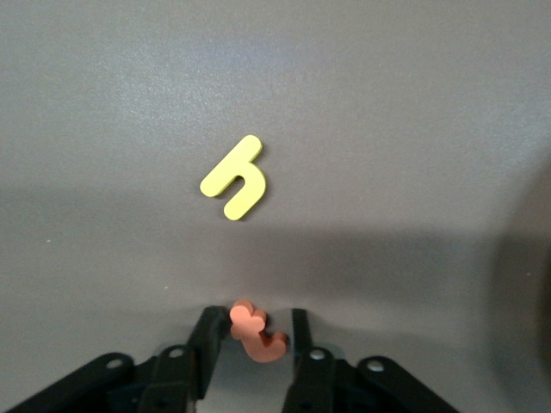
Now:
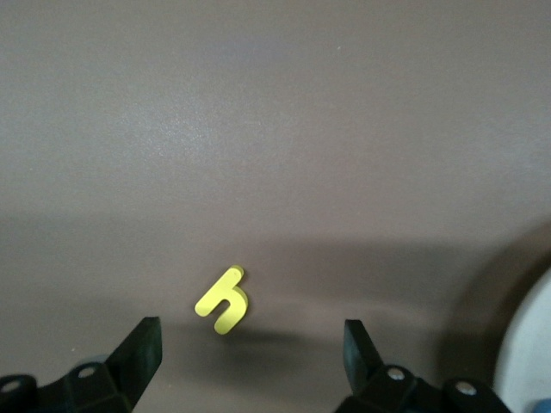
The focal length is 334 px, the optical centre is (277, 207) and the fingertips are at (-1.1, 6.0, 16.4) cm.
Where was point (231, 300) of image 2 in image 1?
[246, 178]
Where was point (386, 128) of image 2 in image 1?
out of view
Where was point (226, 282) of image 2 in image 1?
[242, 153]
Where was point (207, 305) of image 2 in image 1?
[217, 182]
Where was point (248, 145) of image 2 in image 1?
out of view
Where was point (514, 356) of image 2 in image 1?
out of view
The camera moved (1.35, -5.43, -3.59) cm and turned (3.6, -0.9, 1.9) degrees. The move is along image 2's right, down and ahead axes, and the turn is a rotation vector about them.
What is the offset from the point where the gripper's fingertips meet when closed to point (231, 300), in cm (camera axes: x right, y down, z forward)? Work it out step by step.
Match in image 1: (246, 178)
Lens distortion: small
With the camera's turn undone = (246, 178) rotated by (-3.6, 0.9, -1.9) degrees = (251, 200)
Disparity in y = 200 - 300 = -100 px
Pixels from centre = 200 - 207 = -7 px
Depth = (focal length * move down - pixels from centre * move ahead) / disparity = (334 * (-5.43) - (-7) * (-3.59)) / (-100) = (-1813.62 - 25.13) / (-100) = -1838.75 / (-100) = 18.4 cm
Right of the camera = (x - centre x) * depth / focal length = (231 - 277) * 18.4 / 334 = -2.5 cm
Down from the camera = (y - centre y) * depth / focal length = (300 - 207) * 18.4 / 334 = 5.1 cm
Offset = (right, down, depth) - fingertips = (-2.5, 5.1, 18.4) - (-1.1, 6.0, 16.4) = (-1.4, -0.9, 2.0) cm
Would the fingertips close on that exact spot? no
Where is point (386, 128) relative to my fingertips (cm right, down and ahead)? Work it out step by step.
Match in image 1: out of view, so can't triangulate
Depth: about 17.9 cm
Right of the camera = (x - centre x) * depth / focal length = (386 - 277) * 17.9 / 334 = 5.8 cm
Down from the camera = (y - centre y) * depth / focal length = (128 - 207) * 17.9 / 334 = -4.2 cm
Offset = (right, down, depth) - fingertips = (5.8, -4.2, 17.9) - (-1.1, 6.0, 16.4) = (6.9, -10.2, 1.5) cm
Would the fingertips close on that exact spot? no
